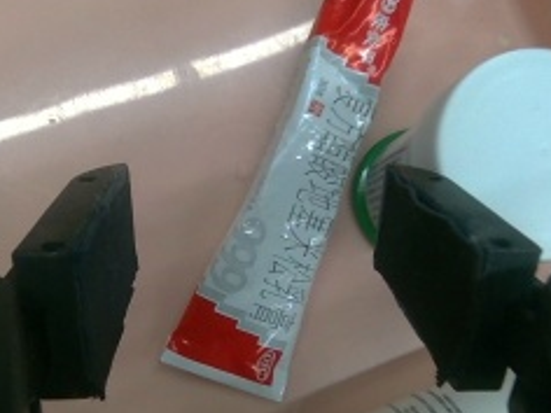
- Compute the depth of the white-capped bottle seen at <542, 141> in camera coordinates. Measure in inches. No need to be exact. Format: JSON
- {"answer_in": 4}
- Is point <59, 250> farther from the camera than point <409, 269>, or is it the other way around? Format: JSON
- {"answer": "point <409, 269>"}
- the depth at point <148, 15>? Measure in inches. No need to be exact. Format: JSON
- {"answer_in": 6}
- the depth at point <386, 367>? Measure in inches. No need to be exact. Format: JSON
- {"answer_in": 6}
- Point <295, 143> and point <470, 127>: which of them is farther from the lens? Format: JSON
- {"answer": "point <295, 143>"}
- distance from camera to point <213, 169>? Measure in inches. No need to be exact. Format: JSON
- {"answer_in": 6}
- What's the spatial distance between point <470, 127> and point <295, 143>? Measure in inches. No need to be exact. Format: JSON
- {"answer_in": 2}
